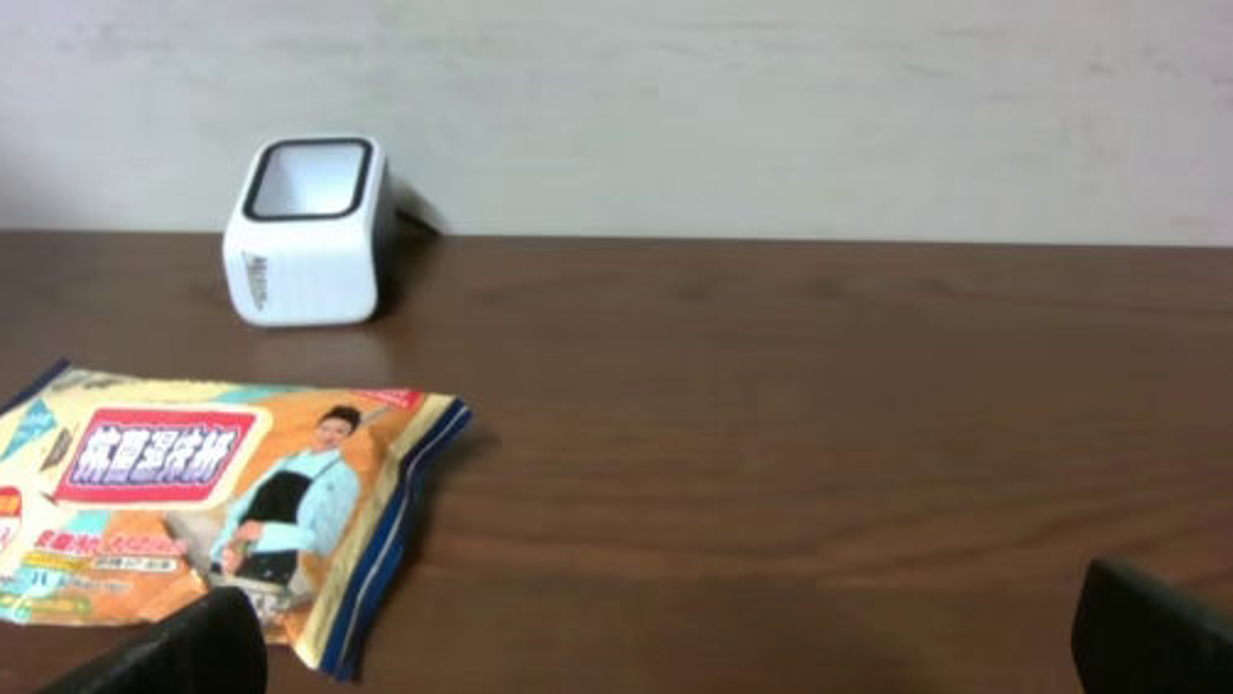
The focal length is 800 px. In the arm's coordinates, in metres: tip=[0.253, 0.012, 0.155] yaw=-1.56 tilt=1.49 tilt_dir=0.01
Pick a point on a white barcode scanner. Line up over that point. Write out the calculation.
White barcode scanner: pixel (312, 224)
Spot straight below the gripper: below the picture
Gap right in the picture ≈ -0.204 m
Gap up in the picture ≈ 0.379 m
Picture right, in the arm's axes = (cos(yaw), sin(yaw)) = (cos(-1.56), sin(-1.56)) = (0.011, -1.000)
Picture up, in the arm's axes = (-sin(yaw), cos(yaw)) = (1.000, 0.011)
Move = gap right · picture right + gap up · picture up = -0.204 · (0.011, -1.000) + 0.379 · (1.000, 0.011) = (0.377, 0.208) m
Goal = tip + move = (0.253, 0.012) + (0.377, 0.208) = (0.630, 0.220) m
Distance to move = √(0.377² + 0.208²) = 0.431 m
Lined up to begin with (within 0.02 m)? 0.431 ≥ 0.02, so no
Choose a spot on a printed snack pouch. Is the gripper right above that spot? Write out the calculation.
Printed snack pouch: pixel (138, 494)
Spot straight below the gripper: below the picture
Gap right in the picture ≈ -0.202 m
Gap up in the picture ≈ 0.175 m
Picture right, in the arm's axes = (cos(yaw), sin(yaw)) = (cos(-1.56), sin(-1.56)) = (0.011, -1.000)
Picture up, in the arm's axes = (-sin(yaw), cos(yaw)) = (1.000, 0.011)
Move = gap right · picture right + gap up · picture up = -0.202 · (0.011, -1.000) + 0.175 · (1.000, 0.011) = (0.173, 0.204) m
Goal = tip + move = (0.253, 0.012) + (0.173, 0.204) = (0.426, 0.216) m
Distance to move = √(0.173² + 0.204²) = 0.267 m
Lined up (within 0.02 m)? 0.267 ≥ 0.02, so no
